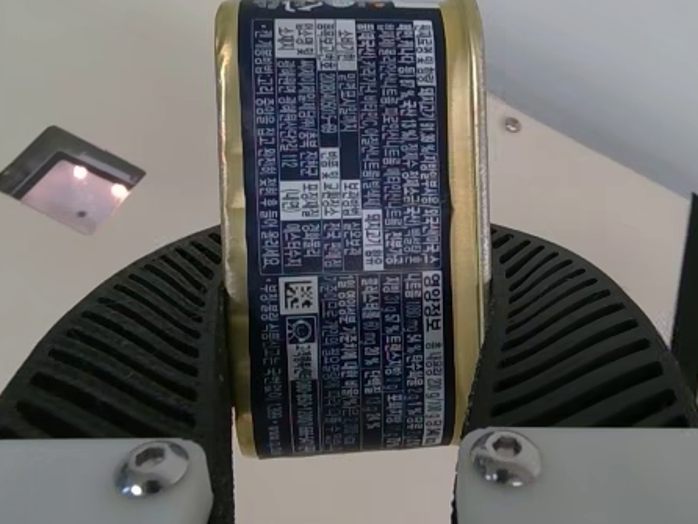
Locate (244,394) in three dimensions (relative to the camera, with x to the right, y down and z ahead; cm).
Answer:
(-1.7, 2.2, 10.6)

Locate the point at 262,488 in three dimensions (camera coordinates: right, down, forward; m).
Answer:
(-0.041, 0.108, 0.303)

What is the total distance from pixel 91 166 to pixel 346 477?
227 mm

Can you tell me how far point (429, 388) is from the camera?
106mm

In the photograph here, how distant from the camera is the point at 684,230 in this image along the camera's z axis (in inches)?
17.46

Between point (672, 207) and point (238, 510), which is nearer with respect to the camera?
point (238, 510)

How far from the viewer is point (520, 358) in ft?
0.284

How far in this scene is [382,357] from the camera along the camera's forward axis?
105 millimetres

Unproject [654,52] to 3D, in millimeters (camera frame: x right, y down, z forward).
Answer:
(228, -156, 431)

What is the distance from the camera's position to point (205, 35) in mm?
434

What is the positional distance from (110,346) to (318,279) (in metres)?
0.033

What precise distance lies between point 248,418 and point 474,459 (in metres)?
0.054

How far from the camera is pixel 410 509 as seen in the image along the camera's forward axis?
0.312 metres

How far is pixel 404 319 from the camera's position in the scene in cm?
10.5

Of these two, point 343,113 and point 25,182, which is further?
point 25,182

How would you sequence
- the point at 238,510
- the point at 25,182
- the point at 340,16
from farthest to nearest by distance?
the point at 25,182
the point at 238,510
the point at 340,16

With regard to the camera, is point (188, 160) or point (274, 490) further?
point (188, 160)

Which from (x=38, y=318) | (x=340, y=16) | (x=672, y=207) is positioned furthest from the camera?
(x=672, y=207)

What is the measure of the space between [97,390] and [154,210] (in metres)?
0.294

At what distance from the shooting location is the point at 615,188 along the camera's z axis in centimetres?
45.0

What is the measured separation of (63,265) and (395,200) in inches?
11.03

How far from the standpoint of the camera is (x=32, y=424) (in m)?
0.080

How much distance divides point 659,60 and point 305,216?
1.420 ft
